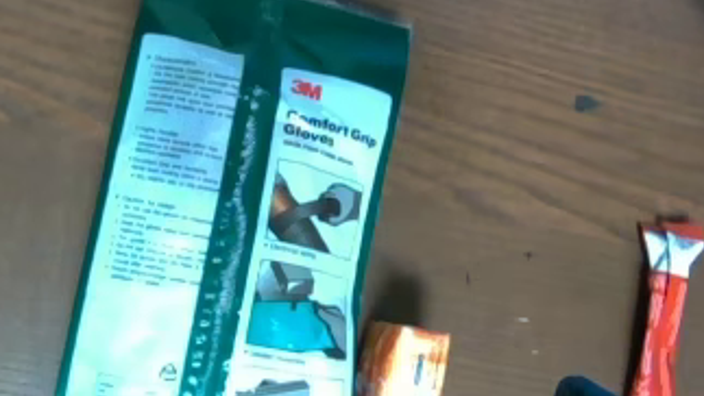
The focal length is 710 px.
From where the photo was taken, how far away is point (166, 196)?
31.5cm

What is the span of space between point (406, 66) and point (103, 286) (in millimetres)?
187

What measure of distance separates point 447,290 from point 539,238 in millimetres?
62

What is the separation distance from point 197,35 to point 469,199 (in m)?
0.176

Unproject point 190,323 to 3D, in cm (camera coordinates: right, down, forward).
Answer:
(-7.2, 5.6, 31.1)

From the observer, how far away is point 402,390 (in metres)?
0.331

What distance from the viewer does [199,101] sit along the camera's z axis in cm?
32.5

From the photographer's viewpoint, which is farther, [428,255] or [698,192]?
[698,192]

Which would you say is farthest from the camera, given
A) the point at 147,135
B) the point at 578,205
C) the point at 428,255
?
the point at 578,205

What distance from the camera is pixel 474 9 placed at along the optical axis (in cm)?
42.3

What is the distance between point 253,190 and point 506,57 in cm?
18.4

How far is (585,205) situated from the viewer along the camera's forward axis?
42.7cm

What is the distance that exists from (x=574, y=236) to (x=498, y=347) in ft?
0.255

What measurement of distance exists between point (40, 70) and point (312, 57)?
0.143 metres

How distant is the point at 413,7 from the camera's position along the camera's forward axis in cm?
41.2

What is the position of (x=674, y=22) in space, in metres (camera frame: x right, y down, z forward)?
(0.194, -0.108, 0.460)

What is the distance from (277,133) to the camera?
333 mm

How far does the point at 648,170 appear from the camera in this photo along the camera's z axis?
0.441m

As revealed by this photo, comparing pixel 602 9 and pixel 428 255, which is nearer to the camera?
pixel 428 255

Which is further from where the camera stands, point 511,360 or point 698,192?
point 698,192

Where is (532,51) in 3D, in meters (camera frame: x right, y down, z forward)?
(0.103, -0.086, 0.430)

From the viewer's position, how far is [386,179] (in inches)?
15.55

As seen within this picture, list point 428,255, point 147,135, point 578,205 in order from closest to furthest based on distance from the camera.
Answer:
point 147,135 → point 428,255 → point 578,205
